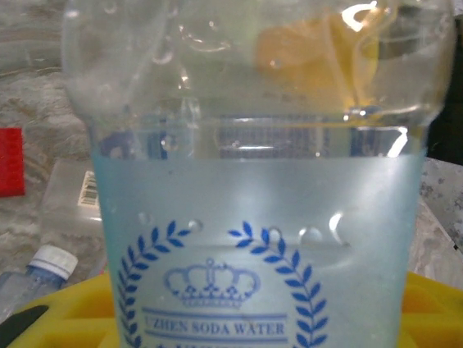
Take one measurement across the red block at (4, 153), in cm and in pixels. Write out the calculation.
True size ~ 6.4 cm
Edge pixels: (4, 129), (4, 196)
Size in pixels = 196 - 129 = 67 px
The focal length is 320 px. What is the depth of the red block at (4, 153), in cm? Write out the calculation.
Distance = focal length * true size / size in pixels = 320 * 6.4 / 67 = 30.6 cm
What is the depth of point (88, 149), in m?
0.35
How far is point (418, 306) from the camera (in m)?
0.06
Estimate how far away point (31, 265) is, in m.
0.24
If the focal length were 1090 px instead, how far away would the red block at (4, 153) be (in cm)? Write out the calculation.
Distance = focal length * true size / size in pixels = 1090 * 6.4 / 67 = 104.1 cm
